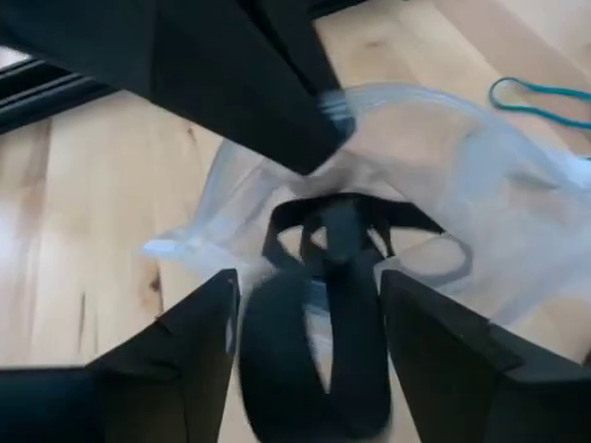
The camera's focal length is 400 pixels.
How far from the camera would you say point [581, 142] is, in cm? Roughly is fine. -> From the viewpoint of this photo, point [581, 142] is 24 centimetres away.
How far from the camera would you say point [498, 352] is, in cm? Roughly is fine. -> From the viewpoint of this photo, point [498, 352] is 6 centimetres away.
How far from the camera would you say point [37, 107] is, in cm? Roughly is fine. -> From the viewpoint of this photo, point [37, 107] is 35 centimetres away.
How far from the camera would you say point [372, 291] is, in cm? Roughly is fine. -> From the viewpoint of this photo, point [372, 291] is 11 centimetres away.
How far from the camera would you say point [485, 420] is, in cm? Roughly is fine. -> From the viewpoint of this photo, point [485, 420] is 6 centimetres away.
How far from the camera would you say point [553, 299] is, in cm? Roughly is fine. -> From the viewpoint of this photo, point [553, 299] is 20 centimetres away.
